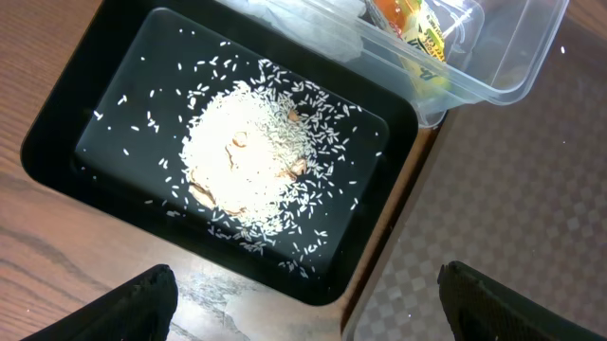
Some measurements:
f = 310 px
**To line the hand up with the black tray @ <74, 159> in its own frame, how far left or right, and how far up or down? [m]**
left: 0.201 meters, down: 0.036 meters

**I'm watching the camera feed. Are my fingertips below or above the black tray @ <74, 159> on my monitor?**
below

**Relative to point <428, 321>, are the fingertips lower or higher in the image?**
higher

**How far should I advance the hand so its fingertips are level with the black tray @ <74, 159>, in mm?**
171 millimeters

